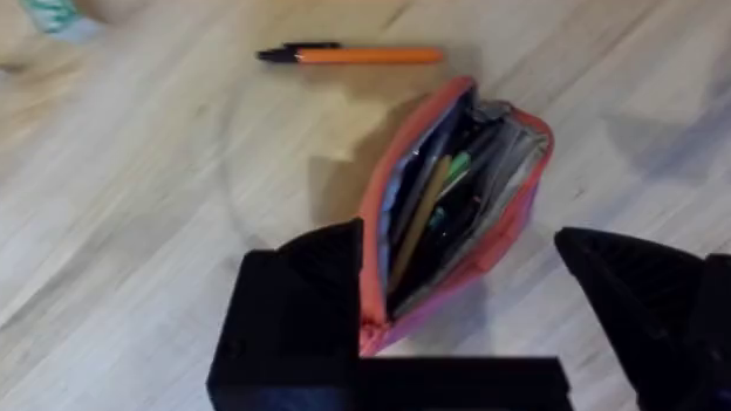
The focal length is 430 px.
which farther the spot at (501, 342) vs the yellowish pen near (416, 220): spot at (501, 342)
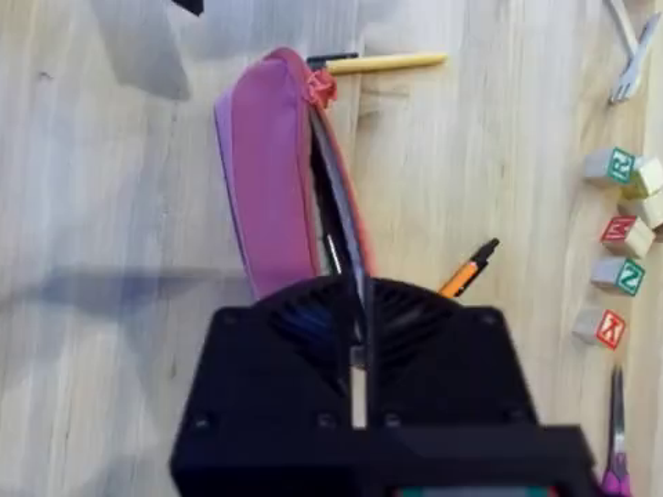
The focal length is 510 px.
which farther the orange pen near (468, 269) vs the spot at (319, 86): orange pen near (468, 269)
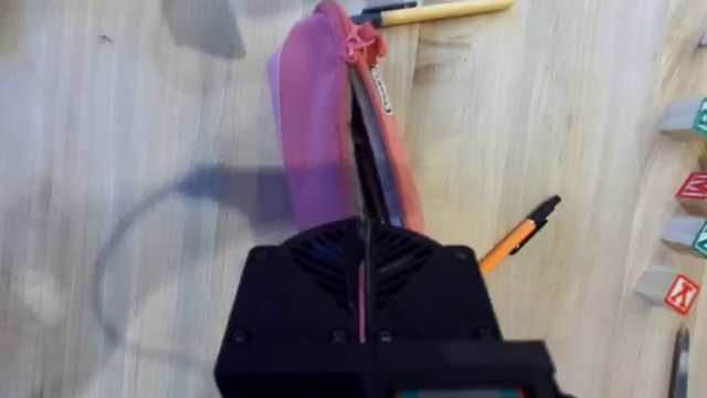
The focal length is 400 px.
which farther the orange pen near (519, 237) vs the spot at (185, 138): orange pen near (519, 237)
